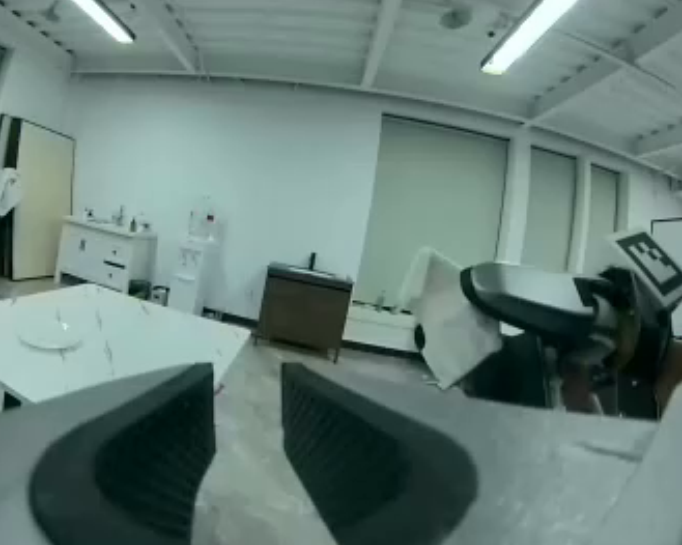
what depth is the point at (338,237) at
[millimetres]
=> 3247 millimetres
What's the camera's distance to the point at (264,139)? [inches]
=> 119.7 inches
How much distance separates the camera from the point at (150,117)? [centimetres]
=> 286.2 centimetres
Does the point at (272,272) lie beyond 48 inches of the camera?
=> Yep
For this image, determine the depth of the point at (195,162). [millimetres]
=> 2997 millimetres
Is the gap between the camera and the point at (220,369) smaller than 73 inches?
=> Yep
